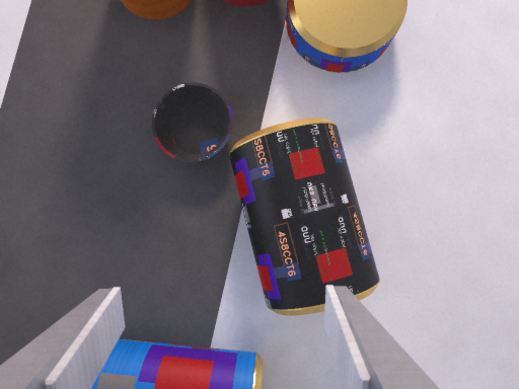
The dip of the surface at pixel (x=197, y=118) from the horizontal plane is 0 degrees.
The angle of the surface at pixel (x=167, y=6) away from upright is 4 degrees.
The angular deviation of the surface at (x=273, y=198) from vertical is 63 degrees.
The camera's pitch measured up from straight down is 5 degrees.
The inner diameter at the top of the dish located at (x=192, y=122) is 6 cm.
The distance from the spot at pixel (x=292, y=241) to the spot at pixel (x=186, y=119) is 14 cm.
